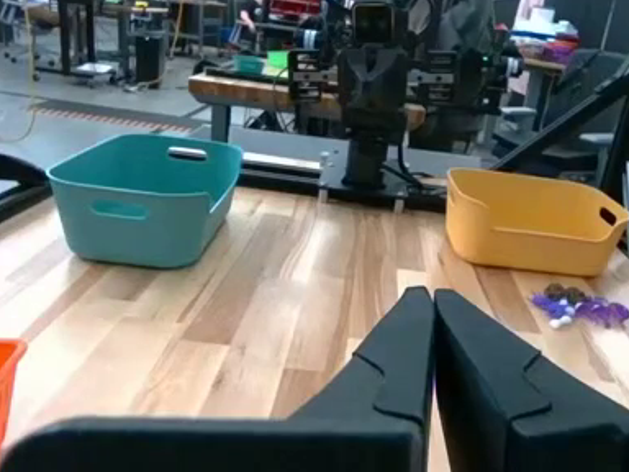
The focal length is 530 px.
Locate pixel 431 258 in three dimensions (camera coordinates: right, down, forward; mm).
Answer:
(138, 26, 610)

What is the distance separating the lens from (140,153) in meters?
0.64

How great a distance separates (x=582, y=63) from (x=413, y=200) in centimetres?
278.2

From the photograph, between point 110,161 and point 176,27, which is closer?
point 110,161

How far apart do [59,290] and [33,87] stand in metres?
5.72

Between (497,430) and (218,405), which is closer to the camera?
(497,430)

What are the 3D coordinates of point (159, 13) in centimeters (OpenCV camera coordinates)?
(-147.4, -214.8, 530.3)

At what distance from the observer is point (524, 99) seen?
340.3 centimetres

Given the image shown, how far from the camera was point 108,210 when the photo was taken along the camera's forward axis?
500 mm

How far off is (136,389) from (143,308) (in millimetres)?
104

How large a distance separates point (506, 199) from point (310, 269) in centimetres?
30.2

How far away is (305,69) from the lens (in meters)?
0.61

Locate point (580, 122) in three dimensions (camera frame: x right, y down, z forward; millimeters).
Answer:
(368, -158, 687)

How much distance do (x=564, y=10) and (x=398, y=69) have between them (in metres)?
4.30

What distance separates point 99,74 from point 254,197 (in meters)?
5.62

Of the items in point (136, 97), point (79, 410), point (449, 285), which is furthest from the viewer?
point (136, 97)

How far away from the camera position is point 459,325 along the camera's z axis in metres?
0.08

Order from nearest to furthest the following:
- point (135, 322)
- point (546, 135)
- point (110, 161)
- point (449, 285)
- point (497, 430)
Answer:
point (497, 430)
point (135, 322)
point (449, 285)
point (110, 161)
point (546, 135)

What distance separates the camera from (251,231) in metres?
0.63

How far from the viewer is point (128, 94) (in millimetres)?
5535

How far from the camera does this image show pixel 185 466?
0.04 m

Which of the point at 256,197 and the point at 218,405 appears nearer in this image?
the point at 218,405

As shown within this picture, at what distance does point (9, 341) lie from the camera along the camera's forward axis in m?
0.31
